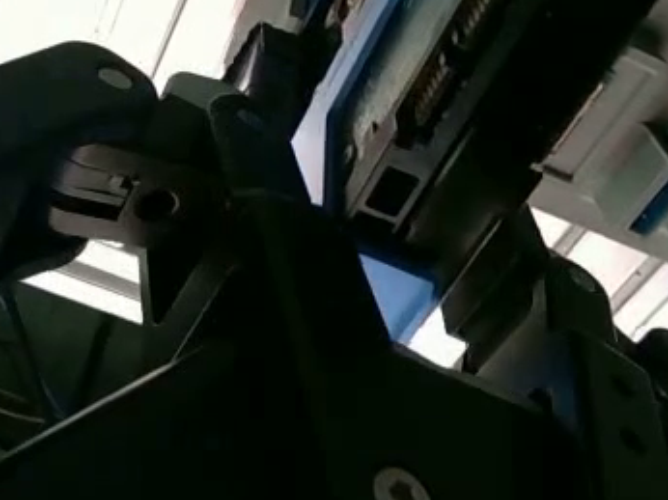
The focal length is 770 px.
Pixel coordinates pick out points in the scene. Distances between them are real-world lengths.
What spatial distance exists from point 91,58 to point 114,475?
61 mm

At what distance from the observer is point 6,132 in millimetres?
85

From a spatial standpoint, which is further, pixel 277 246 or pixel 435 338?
pixel 435 338

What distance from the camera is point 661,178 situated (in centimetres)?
26.5

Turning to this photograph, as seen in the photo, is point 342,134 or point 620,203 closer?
point 342,134

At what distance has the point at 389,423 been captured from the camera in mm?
73

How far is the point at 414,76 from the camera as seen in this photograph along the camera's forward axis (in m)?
0.112

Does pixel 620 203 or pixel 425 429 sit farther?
pixel 620 203

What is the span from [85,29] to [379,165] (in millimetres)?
187

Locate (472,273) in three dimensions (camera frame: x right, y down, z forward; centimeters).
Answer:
(2.3, 0.4, 12.8)

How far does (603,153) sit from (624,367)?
197 millimetres

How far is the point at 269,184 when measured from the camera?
101 mm

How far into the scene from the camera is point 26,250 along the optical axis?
0.093 m

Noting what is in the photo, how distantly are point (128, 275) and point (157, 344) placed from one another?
243mm

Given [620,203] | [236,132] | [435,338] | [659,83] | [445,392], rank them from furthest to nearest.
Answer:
[435,338] → [620,203] → [659,83] → [236,132] → [445,392]

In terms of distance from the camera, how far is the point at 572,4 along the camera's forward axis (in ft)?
0.322

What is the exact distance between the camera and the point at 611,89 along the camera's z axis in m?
0.257

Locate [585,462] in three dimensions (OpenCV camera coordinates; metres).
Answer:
(0.026, 0.022, 0.081)

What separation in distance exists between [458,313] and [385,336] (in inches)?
1.85

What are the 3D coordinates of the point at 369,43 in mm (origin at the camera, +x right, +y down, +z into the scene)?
(7, -38, 140)

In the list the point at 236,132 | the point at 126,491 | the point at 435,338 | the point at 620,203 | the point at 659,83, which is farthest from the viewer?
the point at 435,338

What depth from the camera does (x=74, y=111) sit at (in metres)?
0.093
